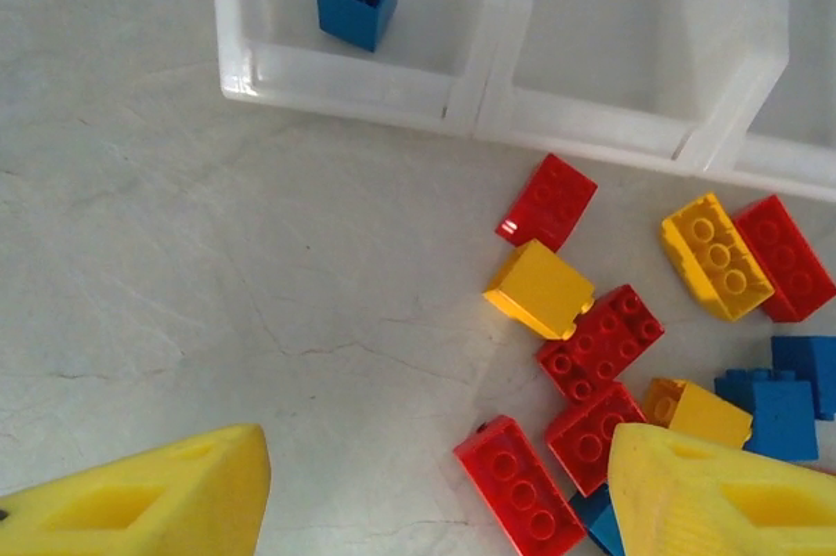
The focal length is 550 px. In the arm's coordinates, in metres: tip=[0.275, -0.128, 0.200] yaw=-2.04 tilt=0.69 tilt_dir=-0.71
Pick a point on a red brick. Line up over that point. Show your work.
Red brick: pixel (533, 493)
Where the gripper would land: (367, 395)
Gap right in the picture ≈ 0.076 m
Gap up in the picture ≈ -0.044 m
Picture right, in the arm's axes = (cos(yaw), sin(yaw)) = (cos(-2.04), sin(-2.04)) = (-0.452, -0.892)
Picture up, in the arm's axes = (-sin(yaw), cos(yaw)) = (0.892, -0.452)
Move = gap right × picture right + gap up × picture up = 0.076 × (-0.452, -0.892) + (-0.044) × (0.892, -0.452) = (-0.074, -0.048) m
New position = tip + move = (0.275, -0.128) + (-0.074, -0.048) = (0.201, -0.176) m
Distance to move = √((-0.074)² + (-0.048)²) = 0.088 m
Lined up before moving (within 0.02 m)? 0.088 ≥ 0.02, so no
